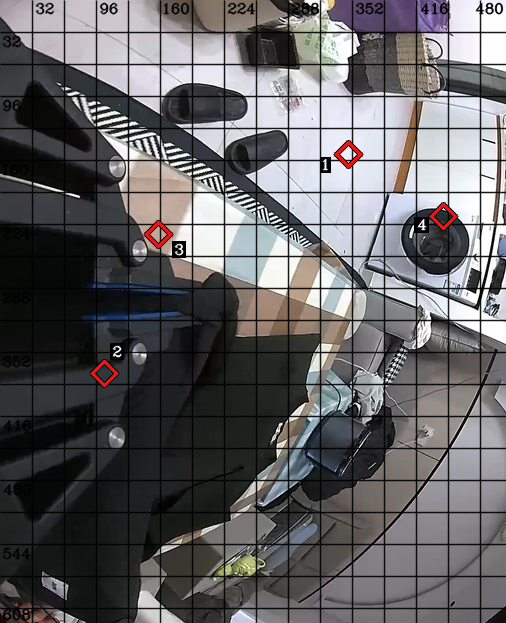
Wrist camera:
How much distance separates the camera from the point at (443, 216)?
157.4 centimetres.

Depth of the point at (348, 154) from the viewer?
129.7 centimetres.

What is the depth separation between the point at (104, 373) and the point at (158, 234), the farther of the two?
17.0 centimetres.

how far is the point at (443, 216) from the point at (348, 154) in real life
94.8 centimetres.

